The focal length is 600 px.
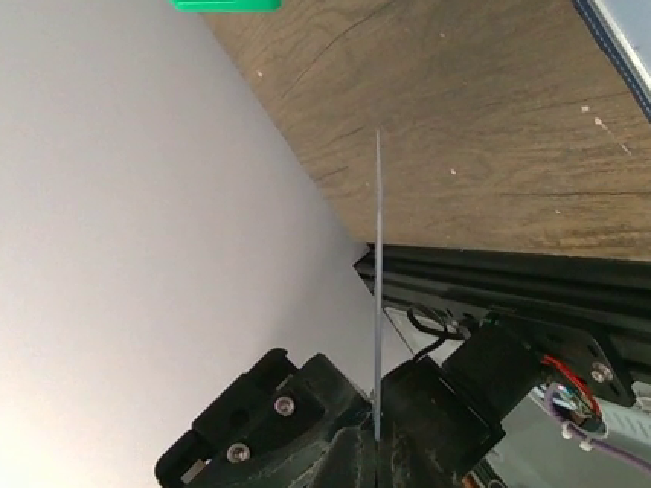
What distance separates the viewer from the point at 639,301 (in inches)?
13.05

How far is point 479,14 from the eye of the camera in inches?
11.33

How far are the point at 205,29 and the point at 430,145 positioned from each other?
380 mm

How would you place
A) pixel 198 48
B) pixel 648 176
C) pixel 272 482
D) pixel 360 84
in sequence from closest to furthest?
pixel 272 482, pixel 648 176, pixel 360 84, pixel 198 48

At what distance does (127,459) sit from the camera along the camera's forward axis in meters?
0.66

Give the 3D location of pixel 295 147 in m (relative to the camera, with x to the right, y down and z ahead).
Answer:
(-0.031, -0.103, 0.636)

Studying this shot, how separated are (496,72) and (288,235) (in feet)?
1.44

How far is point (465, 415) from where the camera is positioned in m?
0.41

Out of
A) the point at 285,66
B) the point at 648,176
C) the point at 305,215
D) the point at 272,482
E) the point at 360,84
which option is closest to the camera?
the point at 272,482

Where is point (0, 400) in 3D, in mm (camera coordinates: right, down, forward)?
(-326, 158, 618)

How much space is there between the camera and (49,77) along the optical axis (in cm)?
62.7

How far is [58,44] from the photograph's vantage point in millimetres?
629

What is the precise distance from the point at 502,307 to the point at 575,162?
0.18 metres

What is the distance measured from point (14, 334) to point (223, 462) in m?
0.52

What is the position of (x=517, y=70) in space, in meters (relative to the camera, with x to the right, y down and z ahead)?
(0.096, -0.086, 0.290)

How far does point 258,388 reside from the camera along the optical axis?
8.94 inches

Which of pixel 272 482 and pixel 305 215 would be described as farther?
pixel 305 215

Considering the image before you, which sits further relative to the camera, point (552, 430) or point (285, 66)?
point (552, 430)

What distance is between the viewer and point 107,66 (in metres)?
0.65

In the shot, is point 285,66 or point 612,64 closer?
point 612,64

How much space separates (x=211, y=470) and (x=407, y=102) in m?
0.28

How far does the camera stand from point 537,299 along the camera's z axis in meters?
0.41

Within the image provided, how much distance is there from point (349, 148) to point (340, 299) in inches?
10.63
